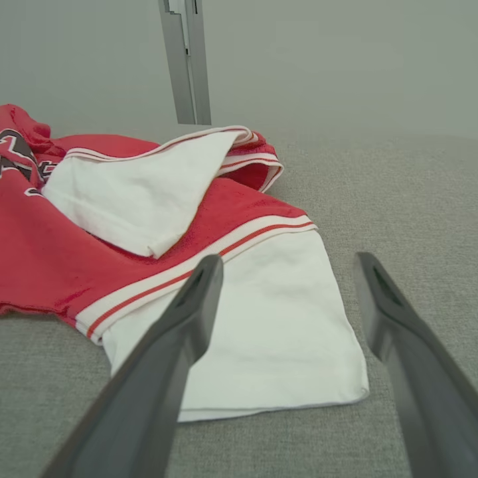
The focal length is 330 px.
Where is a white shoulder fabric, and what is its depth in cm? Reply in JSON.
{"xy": [280, 362], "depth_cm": 17.3}
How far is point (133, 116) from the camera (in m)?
0.73
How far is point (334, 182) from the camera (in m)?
0.32
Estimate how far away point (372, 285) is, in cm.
9.0
